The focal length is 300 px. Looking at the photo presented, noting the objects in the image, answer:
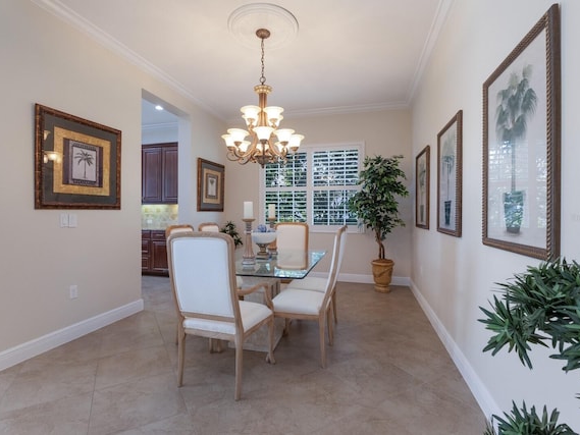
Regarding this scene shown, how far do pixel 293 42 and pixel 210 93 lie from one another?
1.82 metres

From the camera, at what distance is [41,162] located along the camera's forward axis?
245 centimetres

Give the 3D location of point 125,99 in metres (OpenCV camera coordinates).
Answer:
(-1.83, -1.31, 3.35)

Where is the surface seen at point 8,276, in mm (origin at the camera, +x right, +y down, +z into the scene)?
(-2118, 445, 2246)

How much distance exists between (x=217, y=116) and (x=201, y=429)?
188 inches

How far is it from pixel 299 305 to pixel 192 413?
3.29 ft

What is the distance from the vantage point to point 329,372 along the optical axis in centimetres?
225

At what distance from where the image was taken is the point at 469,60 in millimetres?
2166

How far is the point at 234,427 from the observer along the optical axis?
5.44ft

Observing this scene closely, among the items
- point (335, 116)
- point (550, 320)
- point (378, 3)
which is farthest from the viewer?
point (335, 116)

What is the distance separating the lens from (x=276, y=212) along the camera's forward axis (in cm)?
554

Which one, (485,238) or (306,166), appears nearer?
(485,238)

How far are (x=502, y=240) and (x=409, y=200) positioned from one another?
133 inches

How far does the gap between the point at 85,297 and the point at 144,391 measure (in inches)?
55.4

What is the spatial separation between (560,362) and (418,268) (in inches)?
119

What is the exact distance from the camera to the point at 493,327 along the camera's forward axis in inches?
25.2

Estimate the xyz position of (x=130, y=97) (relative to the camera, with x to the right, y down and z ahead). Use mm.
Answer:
(-1807, -1365, 3419)

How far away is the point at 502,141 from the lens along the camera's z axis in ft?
5.33

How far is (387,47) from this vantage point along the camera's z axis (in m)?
3.22

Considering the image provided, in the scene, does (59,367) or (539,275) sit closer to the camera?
(539,275)

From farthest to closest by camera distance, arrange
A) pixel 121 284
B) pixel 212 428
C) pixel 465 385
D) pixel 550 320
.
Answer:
pixel 121 284
pixel 465 385
pixel 212 428
pixel 550 320

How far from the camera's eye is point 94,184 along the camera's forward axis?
294 cm

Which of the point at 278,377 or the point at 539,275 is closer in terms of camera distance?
the point at 539,275
